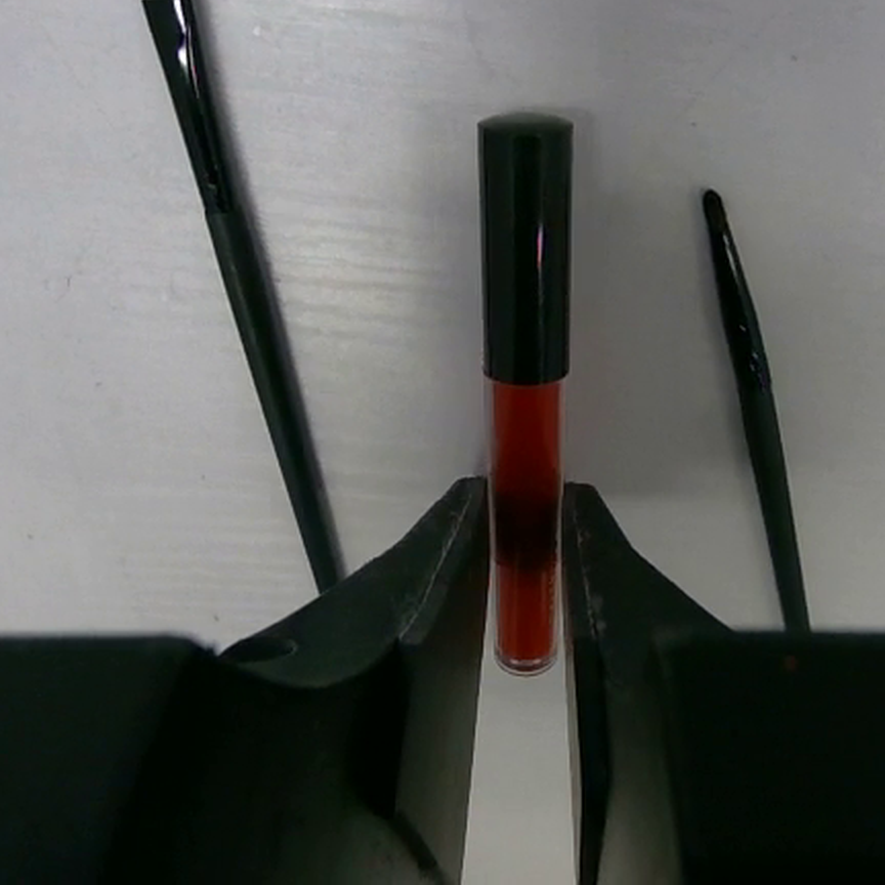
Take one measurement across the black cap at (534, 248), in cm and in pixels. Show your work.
Actual size ≈ 1.2 cm
Opposite edges: (482, 248), (568, 248)
Size in pixels = 568 - 482 = 86 px
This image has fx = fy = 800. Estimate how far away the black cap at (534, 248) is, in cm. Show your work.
Depth = focal length × actual size / size in pixels = 800 × 1.2 / 86 = 11.2 cm
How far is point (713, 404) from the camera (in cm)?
14.3
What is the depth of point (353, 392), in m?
0.141
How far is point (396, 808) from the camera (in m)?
0.066
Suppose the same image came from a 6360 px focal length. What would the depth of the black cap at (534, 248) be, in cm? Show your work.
Depth = focal length × actual size / size in pixels = 6360 × 1.2 / 86 = 88.7 cm
